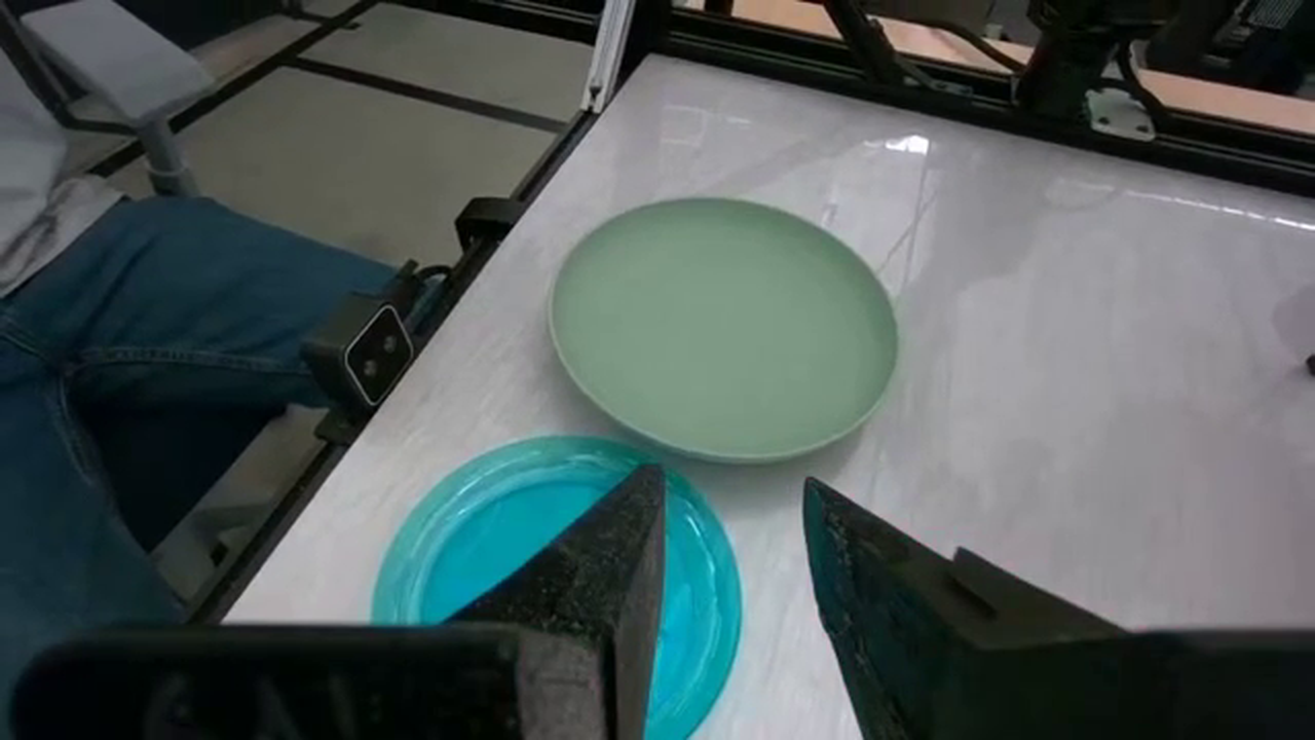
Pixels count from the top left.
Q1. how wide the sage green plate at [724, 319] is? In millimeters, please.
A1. 187 mm.

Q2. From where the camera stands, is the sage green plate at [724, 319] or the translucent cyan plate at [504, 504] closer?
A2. The translucent cyan plate.

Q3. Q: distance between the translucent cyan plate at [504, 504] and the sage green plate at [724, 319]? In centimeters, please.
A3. 16.9 cm.

